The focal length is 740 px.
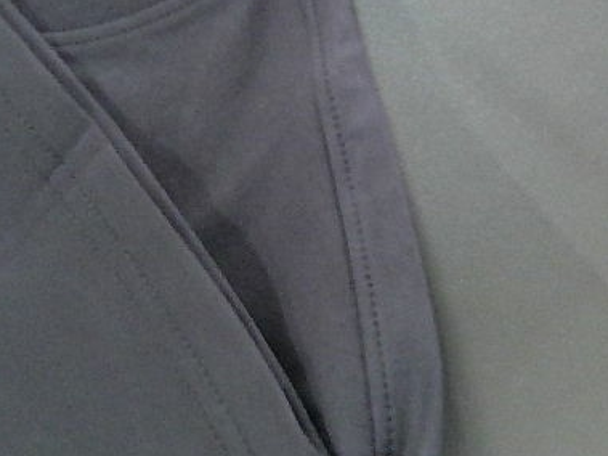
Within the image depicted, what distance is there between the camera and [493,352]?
0.611 feet

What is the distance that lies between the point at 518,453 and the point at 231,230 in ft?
0.30

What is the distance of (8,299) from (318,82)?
0.349 feet

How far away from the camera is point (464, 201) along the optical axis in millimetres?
188

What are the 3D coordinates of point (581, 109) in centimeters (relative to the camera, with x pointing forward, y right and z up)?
(18.4, 6.9, 2.9)

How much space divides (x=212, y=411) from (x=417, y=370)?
5.4cm

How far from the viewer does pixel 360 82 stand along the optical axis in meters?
0.19

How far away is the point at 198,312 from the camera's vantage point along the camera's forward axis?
19.7cm

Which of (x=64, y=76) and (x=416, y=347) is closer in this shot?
(x=416, y=347)

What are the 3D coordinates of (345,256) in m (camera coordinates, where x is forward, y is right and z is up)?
(0.188, 0.011, -0.007)

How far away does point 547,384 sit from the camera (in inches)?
7.26

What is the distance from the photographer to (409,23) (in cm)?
19.0

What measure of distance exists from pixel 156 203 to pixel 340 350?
0.07 metres

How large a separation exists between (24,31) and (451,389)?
6.05 inches

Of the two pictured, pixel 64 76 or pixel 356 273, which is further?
pixel 64 76

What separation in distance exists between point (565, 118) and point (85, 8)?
13.3 centimetres

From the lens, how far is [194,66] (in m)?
0.20

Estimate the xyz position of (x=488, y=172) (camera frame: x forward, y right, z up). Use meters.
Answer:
(0.187, 0.046, 0.014)

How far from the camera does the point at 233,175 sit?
0.20 metres

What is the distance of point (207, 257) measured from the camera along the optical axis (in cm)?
20.0

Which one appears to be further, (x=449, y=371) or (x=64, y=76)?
(x=64, y=76)
